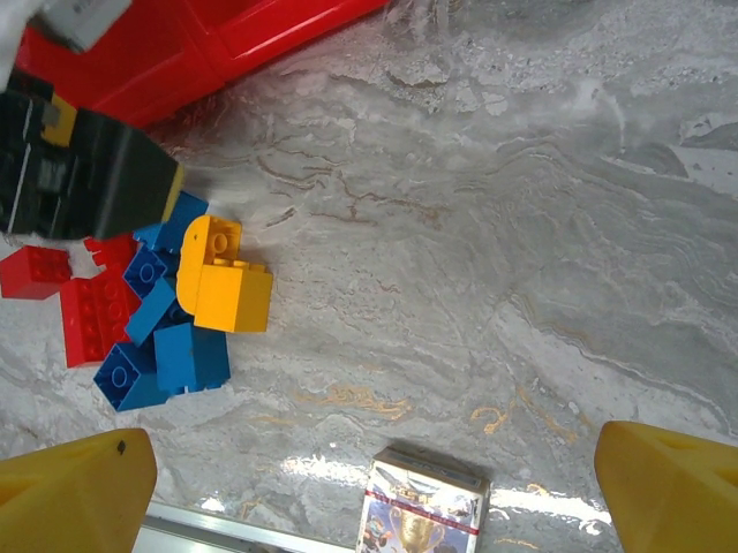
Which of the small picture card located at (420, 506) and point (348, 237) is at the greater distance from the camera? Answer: point (348, 237)
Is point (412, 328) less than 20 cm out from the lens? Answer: no
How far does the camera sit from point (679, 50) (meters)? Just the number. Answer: 0.217
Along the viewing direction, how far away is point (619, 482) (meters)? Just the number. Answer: 0.086
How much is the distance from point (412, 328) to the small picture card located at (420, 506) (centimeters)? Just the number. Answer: 9.1
